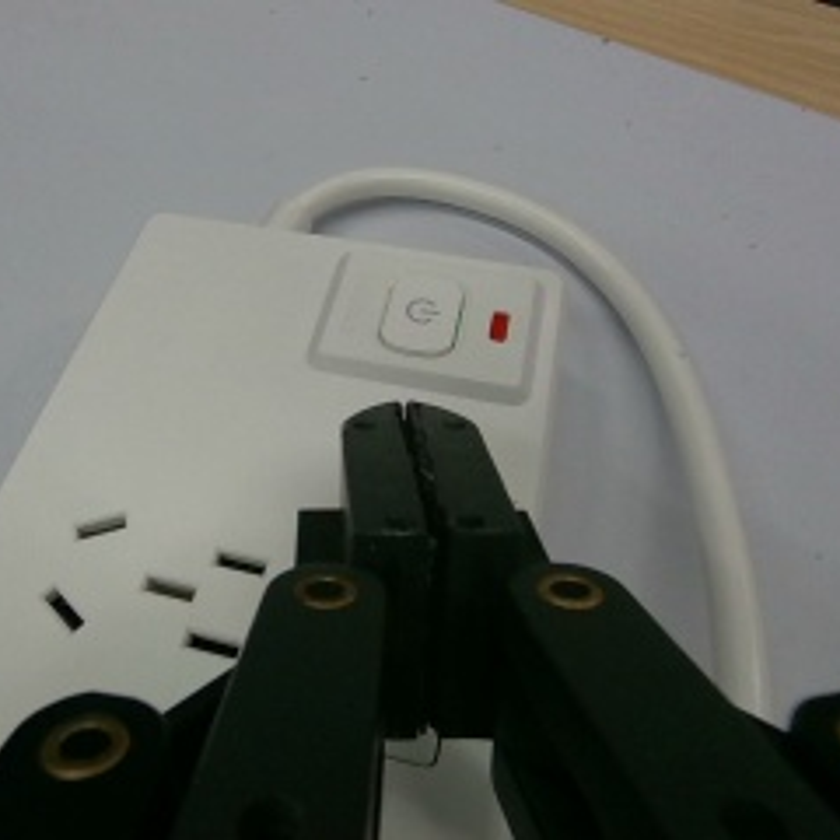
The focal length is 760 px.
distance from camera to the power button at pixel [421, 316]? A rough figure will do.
roughly 13 centimetres

